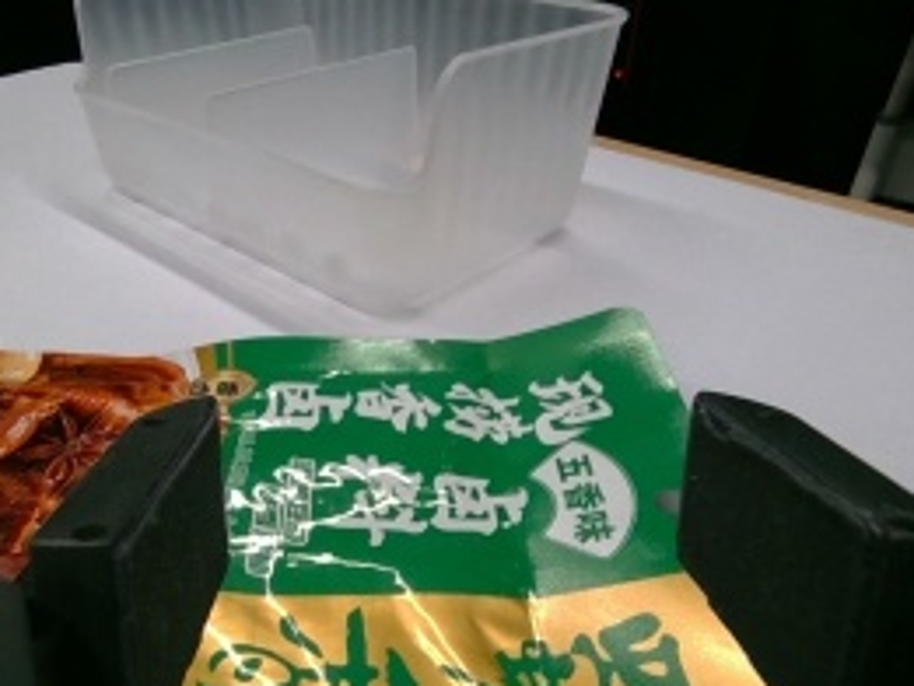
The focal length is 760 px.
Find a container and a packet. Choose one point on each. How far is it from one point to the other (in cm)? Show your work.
Container: pixel (341, 113), depth ≈ 35.3 cm
Packet: pixel (467, 652), depth ≈ 16.0 cm
Offset across the image ≈ 18.8 cm
Depth offset = 35.3 - 16.0 = 19.3 cm
Straight-line distance = sqrt(offset across the image^2 + depth offset^2) = sqrt(18.8^2 + 19.3^2) = 26.9 cm
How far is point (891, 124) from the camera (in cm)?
138.8
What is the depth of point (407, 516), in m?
0.191
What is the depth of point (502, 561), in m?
0.179
